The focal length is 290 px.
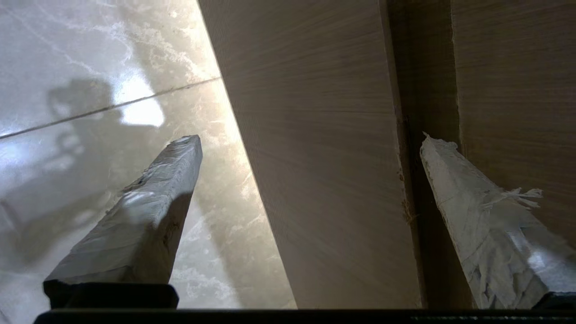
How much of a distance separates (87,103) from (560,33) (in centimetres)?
56.2

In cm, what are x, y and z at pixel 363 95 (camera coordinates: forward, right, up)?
(16.0, 4.1, 3.8)

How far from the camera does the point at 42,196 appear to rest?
1.505 ft

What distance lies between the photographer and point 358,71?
0.156 m

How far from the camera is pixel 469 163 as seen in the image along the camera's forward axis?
0.095 meters

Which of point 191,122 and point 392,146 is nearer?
point 392,146

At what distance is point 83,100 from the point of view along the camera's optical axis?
46.4 cm

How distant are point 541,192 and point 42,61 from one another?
0.591 m

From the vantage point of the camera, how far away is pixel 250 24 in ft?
0.784

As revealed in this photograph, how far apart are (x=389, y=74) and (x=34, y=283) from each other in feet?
2.040

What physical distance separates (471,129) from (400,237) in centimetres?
8.6

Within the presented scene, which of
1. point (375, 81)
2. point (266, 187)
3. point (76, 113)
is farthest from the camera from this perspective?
point (76, 113)

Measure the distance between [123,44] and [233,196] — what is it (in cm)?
34.1

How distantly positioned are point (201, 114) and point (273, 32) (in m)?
0.379

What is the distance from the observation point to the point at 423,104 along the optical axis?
13.6cm

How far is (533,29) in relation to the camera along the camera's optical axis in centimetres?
8.8

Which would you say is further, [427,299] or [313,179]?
[313,179]

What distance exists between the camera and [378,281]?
217mm

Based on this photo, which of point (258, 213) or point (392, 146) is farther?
point (258, 213)

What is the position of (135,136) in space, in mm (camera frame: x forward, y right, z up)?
(510, -271, 48)

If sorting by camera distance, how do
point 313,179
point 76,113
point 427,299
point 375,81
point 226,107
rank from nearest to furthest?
point 375,81 < point 427,299 < point 313,179 < point 76,113 < point 226,107

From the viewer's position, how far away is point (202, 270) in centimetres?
61.2

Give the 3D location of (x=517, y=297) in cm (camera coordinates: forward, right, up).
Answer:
(6.7, 5.3, -3.1)
